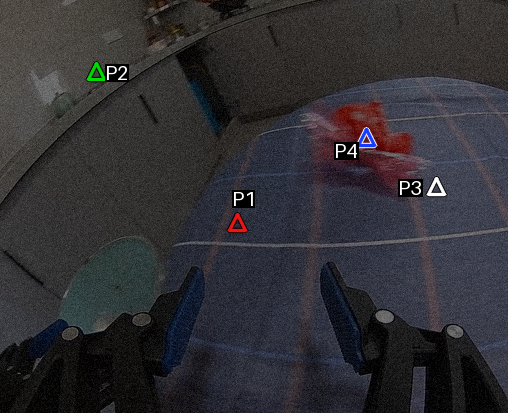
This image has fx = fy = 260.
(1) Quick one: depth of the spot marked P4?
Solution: 22.4cm
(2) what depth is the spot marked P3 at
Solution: 19.4cm
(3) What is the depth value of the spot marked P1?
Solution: 24.9cm
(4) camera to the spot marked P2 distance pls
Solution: 122.8cm
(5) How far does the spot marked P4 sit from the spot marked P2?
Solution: 169.9cm
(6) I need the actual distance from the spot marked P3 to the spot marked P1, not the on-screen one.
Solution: 19.7cm
